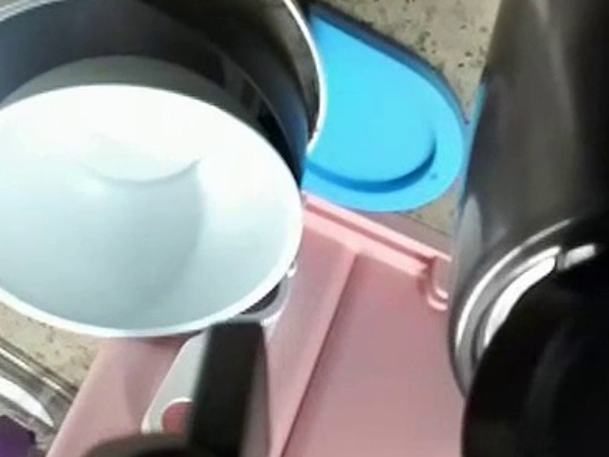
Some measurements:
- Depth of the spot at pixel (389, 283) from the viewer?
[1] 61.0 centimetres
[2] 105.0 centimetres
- 1
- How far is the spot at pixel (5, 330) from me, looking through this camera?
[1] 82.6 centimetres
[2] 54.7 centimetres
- 1
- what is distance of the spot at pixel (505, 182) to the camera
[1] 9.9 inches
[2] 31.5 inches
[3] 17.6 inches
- 1
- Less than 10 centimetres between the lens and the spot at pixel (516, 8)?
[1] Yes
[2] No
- 2
